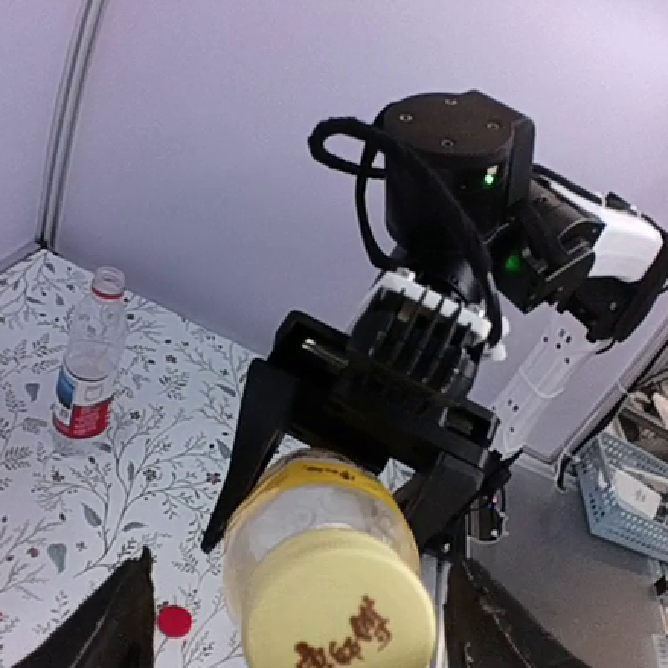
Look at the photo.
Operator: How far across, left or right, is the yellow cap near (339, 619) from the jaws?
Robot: right by 0.6 cm
